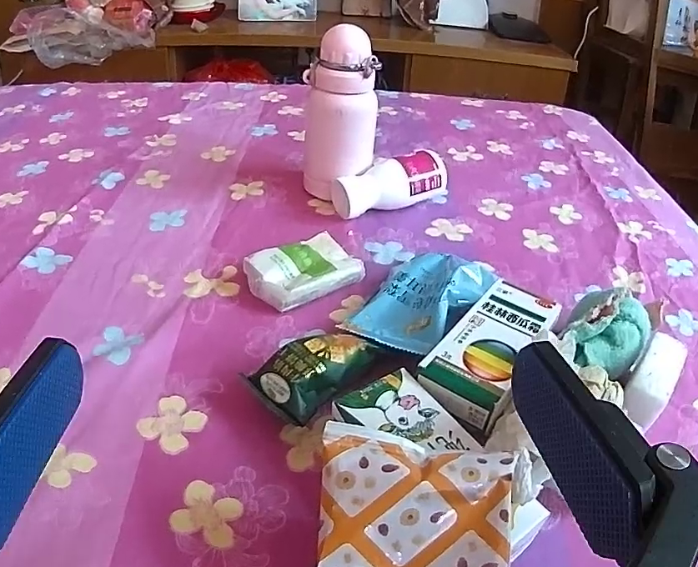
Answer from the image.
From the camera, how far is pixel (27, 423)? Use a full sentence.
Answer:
From where the picture was taken, pixel (27, 423) is about 8cm away.
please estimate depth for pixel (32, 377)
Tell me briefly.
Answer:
In this image, the depth of pixel (32, 377) is roughly 9cm.
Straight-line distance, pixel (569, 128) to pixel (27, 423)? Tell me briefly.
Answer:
The straight-line distance between pixel (569, 128) and pixel (27, 423) is 82cm.
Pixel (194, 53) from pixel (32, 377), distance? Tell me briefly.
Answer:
The straight-line distance between pixel (194, 53) and pixel (32, 377) is 154cm.
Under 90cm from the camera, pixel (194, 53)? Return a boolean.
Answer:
False
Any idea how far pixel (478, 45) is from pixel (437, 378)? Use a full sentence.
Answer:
In the real scene, pixel (478, 45) and pixel (437, 378) are separated by 140cm, point to point.
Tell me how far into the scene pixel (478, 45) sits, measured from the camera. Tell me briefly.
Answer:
By my estimate, pixel (478, 45) is 140cm from the camera.
